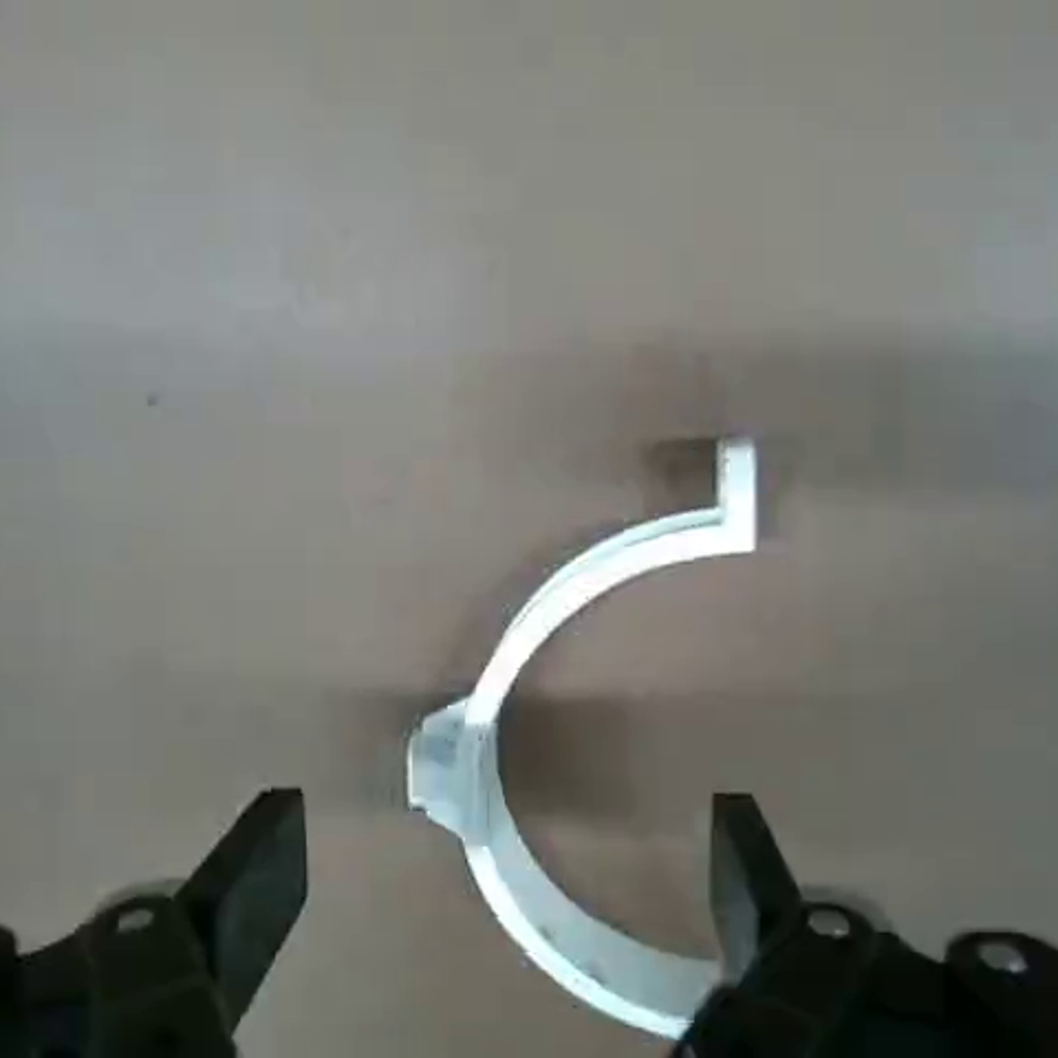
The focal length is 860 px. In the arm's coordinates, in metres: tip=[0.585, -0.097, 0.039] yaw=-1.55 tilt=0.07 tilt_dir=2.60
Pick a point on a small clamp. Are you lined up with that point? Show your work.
Small clamp: pixel (481, 776)
Going straight down, the gripper lands at: (530, 731)
Offset right in the image ≈ -0.010 m
Offset up in the image ≈ -0.007 m
Image right, in the arm's axes = (cos(yaw), sin(yaw)) = (cos(-1.55), sin(-1.55)) = (0.021, -1.000)
Image up, in the arm's axes = (-sin(yaw), cos(yaw)) = (1.000, 0.021)
Move = offset right · image right + offset up · image up = -0.010 · (0.021, -1.000) + (-0.007) · (1.000, 0.021) = (-0.007, 0.010) m
Target = tip + move = (0.585, -0.097) + (-0.007, 0.010) = (0.578, -0.087) m
Distance to move = √((-0.007)² + 0.010²) = 0.012 m
Lined up (within 0.02 m)? 0.012 < 0.02, so yes
